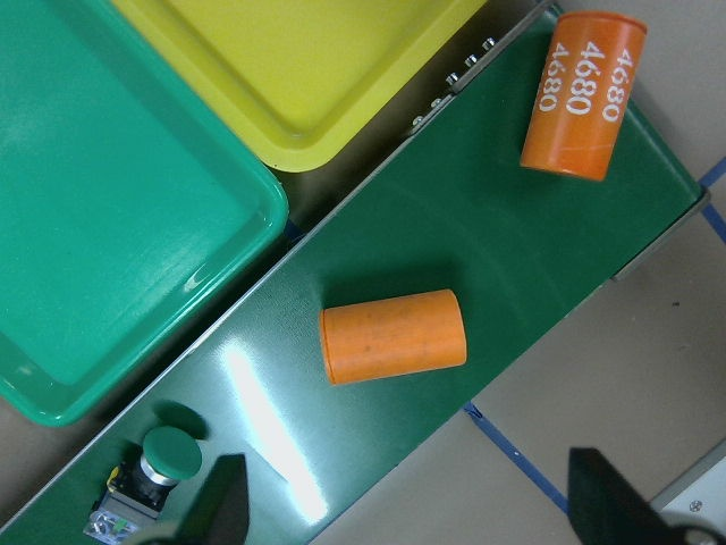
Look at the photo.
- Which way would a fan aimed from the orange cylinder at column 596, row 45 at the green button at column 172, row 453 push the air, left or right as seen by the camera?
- Left
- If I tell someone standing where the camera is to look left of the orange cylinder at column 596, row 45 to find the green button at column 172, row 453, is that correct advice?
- Yes
